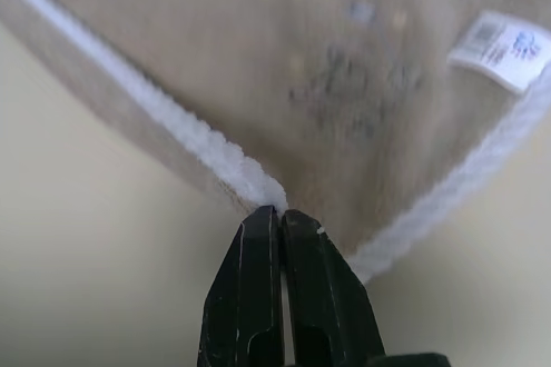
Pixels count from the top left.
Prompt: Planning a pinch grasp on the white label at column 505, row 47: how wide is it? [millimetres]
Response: 29 mm

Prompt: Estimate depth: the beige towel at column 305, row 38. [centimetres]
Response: Somewhere near 17.5 cm.

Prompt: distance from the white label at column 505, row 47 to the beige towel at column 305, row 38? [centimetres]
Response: Best guess: 7.3 cm.

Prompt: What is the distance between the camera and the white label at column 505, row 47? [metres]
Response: About 0.158 m from the camera.

